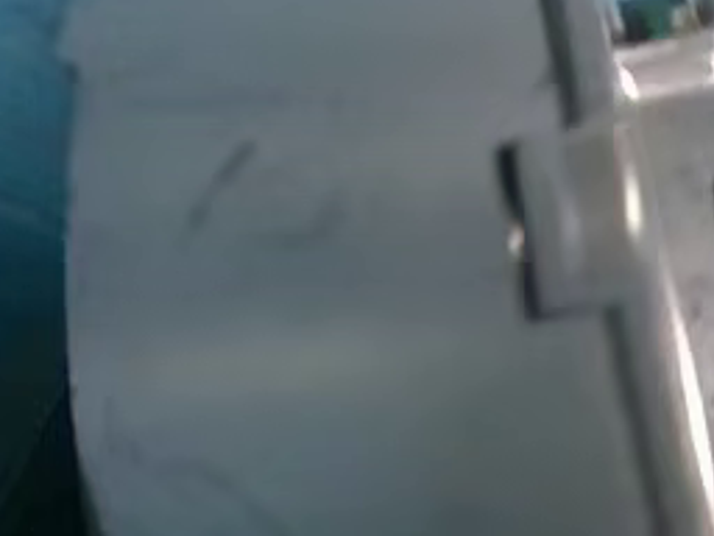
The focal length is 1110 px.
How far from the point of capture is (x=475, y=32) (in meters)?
0.061

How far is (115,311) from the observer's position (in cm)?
6.1

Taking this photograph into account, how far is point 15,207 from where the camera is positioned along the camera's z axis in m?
0.099

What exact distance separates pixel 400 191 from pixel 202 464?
18mm

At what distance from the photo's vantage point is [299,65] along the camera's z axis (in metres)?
0.063

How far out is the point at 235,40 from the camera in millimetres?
65

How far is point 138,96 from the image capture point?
0.214ft

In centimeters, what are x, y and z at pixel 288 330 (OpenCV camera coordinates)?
(-0.3, 0.3, 5.8)

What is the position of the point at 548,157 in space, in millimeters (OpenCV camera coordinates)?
(10, -6, 57)

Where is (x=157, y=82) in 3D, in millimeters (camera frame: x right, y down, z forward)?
(-11, -11, 65)

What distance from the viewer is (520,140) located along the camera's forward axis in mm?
58

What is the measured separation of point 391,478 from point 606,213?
0.017 metres

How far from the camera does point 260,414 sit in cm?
5.8

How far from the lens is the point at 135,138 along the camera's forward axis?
6.4 cm

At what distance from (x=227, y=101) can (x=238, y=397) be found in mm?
17
